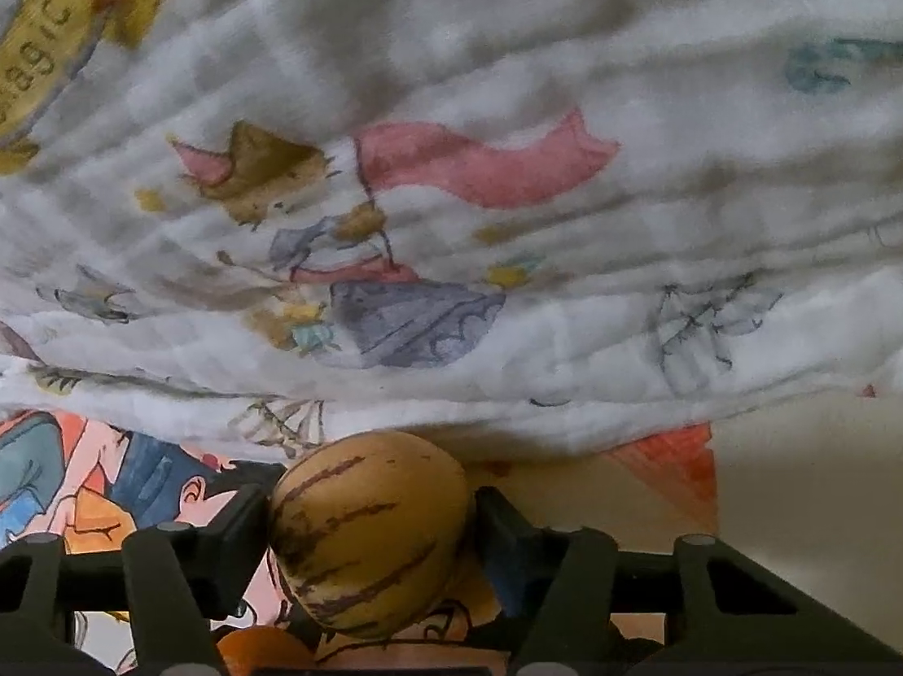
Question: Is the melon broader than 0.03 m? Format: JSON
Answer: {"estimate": true}

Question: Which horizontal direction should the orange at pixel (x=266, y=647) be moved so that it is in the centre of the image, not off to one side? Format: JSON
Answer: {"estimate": "right"}

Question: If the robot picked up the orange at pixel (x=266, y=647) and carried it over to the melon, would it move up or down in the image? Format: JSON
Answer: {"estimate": "up"}

